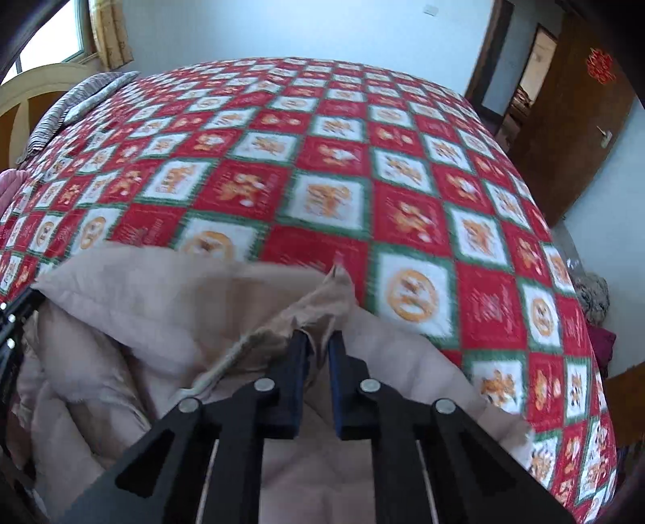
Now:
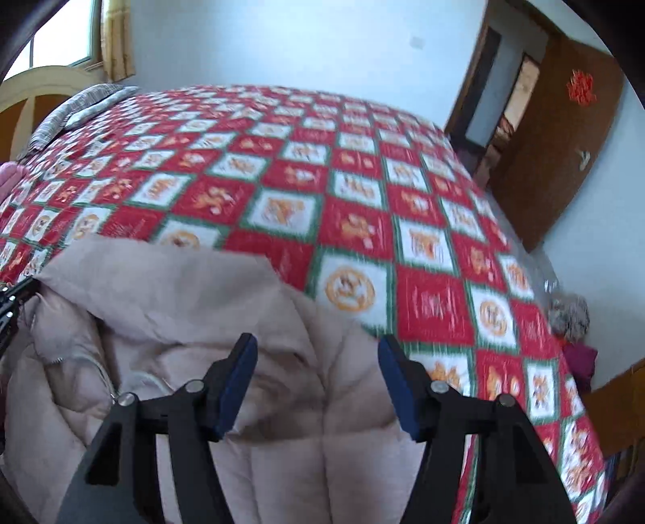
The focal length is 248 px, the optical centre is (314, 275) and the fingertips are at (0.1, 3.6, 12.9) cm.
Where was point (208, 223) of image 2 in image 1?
[240, 218]
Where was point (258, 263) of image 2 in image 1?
[326, 280]
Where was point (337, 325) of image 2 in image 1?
[410, 348]
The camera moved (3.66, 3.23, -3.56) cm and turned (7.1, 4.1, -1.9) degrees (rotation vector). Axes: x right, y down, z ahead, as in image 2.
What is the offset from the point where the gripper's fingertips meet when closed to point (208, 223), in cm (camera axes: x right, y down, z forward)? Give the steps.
Match in image 1: (240, 218)
Lens distortion: too large to triangulate
Depth by eye ≈ 27.2 cm
Right of the camera ≈ -12.7 cm
Down from the camera ≈ -6.3 cm
Offset = (right, down, depth) - fingertips = (-12.7, -6.3, 27.2) - (0.1, 3.6, 12.9) = (-12.8, -9.9, 14.3) cm
Between the fingers? no
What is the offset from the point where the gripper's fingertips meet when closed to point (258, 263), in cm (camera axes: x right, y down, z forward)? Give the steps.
Match in image 1: (326, 280)
Lens distortion: small
Without the rotation = (326, 280) rotated by (-7.1, -4.1, 1.9) degrees = (308, 311)
Shift in x = 308 - 258 = 50 px
Pixels from centre = 308 - 314 = -6 px
Depth = (focal length · move right - pixels from centre · move ahead) / shift = (248 · 3.66 - (-6) · (-3.56)) / 50 = (907.68 - 21.36) / 50 = 886.32 / 50 = 17.7 cm
Right of the camera = (x - centre x) · depth / focal length = (258 - 314) · 17.7 / 248 = -4.0 cm
Down from the camera = (y - centre y) · depth / focal length = (263 - 275) · 17.7 / 248 = -0.9 cm
Offset = (right, down, depth) - fingertips = (-4.0, -0.9, 17.7) - (0.1, 3.6, 12.9) = (-4.1, -4.5, 4.8) cm
Between the fingers? no
